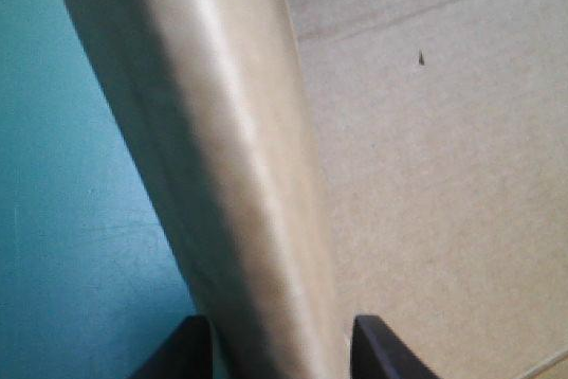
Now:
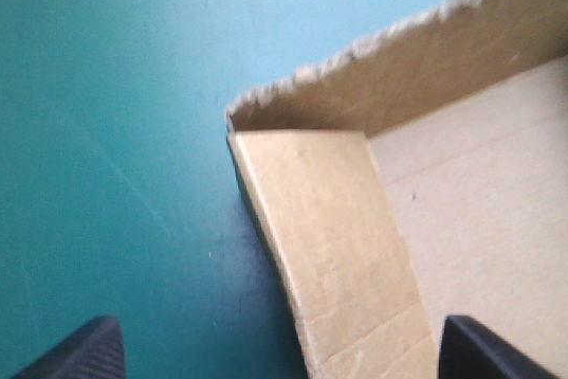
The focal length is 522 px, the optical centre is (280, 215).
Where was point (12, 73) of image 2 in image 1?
[37, 36]
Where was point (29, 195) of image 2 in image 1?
[33, 146]
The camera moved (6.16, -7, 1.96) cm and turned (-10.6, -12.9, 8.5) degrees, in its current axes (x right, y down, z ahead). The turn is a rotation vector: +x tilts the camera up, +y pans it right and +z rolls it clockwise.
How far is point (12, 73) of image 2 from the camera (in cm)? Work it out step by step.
In image 1: (37, 36)
Lens distortion: small
With the camera's turn undone = (37, 36) rotated by (10.6, 12.9, -8.5) degrees = (126, -30)
Parallax in x = 126 − 12 = 114 px
Pixels from centre = 126 − 280 = -154 px
Depth = (focal length × move right − pixels from centre × move ahead) / parallax = (522 × 6.16 − (-154) × 1.96) / 114 = (3215.52 − (-301.84)) / 114 = 3517.36 / 114 = 30.9 cm
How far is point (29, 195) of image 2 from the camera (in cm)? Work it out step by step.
In image 1: (33, 146)
Lens distortion: small
With the camera's turn undone = (33, 146) rotated by (10.6, 12.9, -8.5) degrees = (145, 82)
Parallax in x = 145 − 29 = 116 px
Pixels from centre = 145 − 280 = -135 px
Depth = (focal length × move right − pixels from centre × move ahead) / parallax = (522 × 6.16 − (-135) × 1.96) / 116 = (3215.52 − (-264.6)) / 116 = 3480.12 / 116 = 30.0 cm
